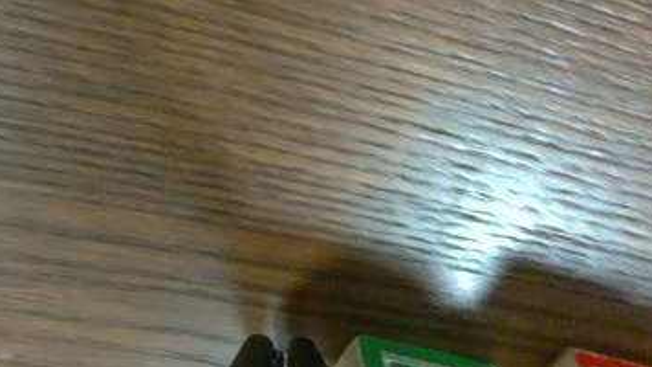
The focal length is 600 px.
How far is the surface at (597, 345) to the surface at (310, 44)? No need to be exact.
8 cm
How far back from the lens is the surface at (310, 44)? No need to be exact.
7 cm
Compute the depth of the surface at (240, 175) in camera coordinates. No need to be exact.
8 cm
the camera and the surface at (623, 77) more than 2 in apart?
yep
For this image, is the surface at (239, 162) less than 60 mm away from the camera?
nope
